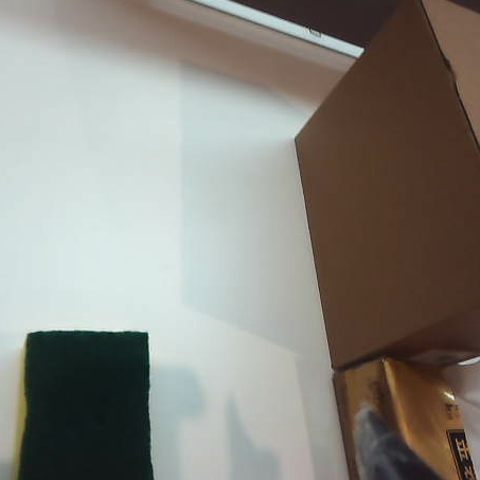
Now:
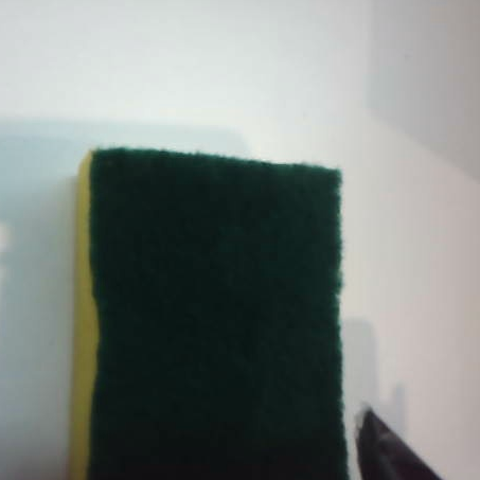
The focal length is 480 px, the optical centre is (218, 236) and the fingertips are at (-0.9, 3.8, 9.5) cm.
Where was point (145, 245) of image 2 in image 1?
[50, 371]
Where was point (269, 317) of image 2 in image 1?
[111, 402]
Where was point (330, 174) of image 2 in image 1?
[142, 334]
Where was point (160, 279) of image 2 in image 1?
[57, 386]
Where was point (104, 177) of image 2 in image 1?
[31, 343]
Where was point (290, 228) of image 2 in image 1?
[122, 360]
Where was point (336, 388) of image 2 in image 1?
[147, 438]
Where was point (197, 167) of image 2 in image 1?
[75, 336]
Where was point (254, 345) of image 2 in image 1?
[103, 416]
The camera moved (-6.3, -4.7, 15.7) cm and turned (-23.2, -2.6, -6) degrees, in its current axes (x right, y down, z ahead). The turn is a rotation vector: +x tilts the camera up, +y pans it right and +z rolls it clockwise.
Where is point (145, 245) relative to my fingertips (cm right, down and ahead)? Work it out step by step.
In image 1: (50, 371)
Lens distortion: small
Corrected for the turn = (50, 371) rotated by (23.2, 2.6, 6) degrees = (75, 156)
Parallax in y = 156 − 245 = -89 px
Pixels from centre = 156 − 236 = -80 px
Depth = (focal length × move down − pixels from centre × move ahead) ÷ parallax = (480 × (-4.7) − (-80) × 15.7) ÷ (-89) = (-2256 − (-1256)) ÷ (-89) = -1000 ÷ (-89) = 11.2 cm
Right of the camera = (x − centre x) × depth ÷ focal length = (145 − 218) × 11.2 ÷ 480 = -1.7 cm
Down from the camera = (y − centre y) × depth ÷ focal length = (245 − 236) × 11.2 ÷ 480 = 0.2 cm
Offset = (right, down, depth) − fingertips = (-1.7, 0.2, 11.2) − (-0.9, 3.8, 9.5) = (-0.8, -3.6, 1.7) cm
If I closed now, would that point be between the fingertips? no
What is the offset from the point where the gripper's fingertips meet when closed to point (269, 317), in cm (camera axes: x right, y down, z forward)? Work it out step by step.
In image 1: (111, 402)
Lens distortion: small
Corrected for the turn = (111, 402) rotated by (23.2, 2.6, 6) degrees = (133, 191)
Parallax in x = 133 − 269 = -136 px
Pixels from centre = 133 − 218 = -85 px
Depth = (focal length × move right − pixels from centre × move ahead) ÷ parallax = (480 × (-6.3) − (-85) × 15.7) ÷ (-136) = (-3024 − (-1334.5)) ÷ (-136) = -1689.5 ÷ (-136) = 12.4 cm
Right of the camera = (x − centre x) × depth ÷ focal length = (269 − 218) × 12.4 ÷ 480 = 1.3 cm
Down from the camera = (y − centre y) × depth ÷ focal length = (317 − 236) × 12.4 ÷ 480 = 2.1 cm
Offset = (right, down, depth) − fingertips = (1.3, 2.1, 12.4) − (-0.9, 3.8, 9.5) = (2.2, -1.7, 2.9) cm
If I closed now, would that point be between the fingertips? no
